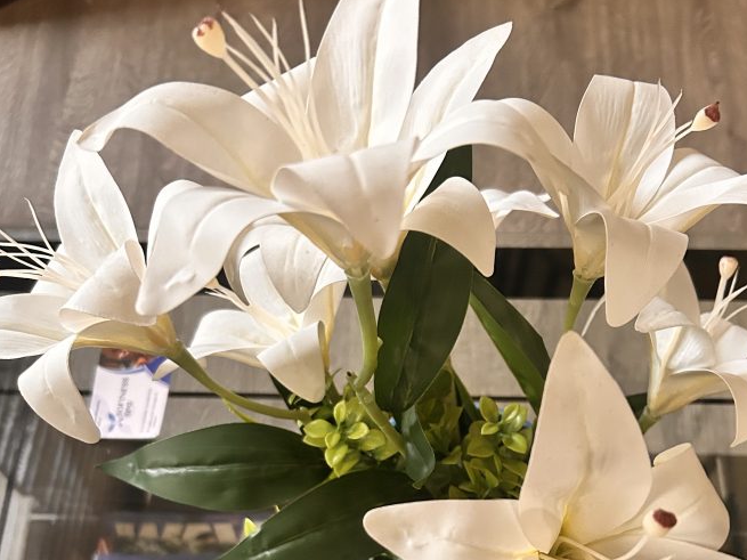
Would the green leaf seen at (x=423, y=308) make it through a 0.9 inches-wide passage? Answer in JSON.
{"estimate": false}

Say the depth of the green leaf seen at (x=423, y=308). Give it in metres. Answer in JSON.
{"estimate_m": 0.666}

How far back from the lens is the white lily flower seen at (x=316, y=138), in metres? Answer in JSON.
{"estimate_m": 0.620}

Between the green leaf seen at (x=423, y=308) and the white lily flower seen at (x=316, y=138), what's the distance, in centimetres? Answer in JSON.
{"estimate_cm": 10.0}

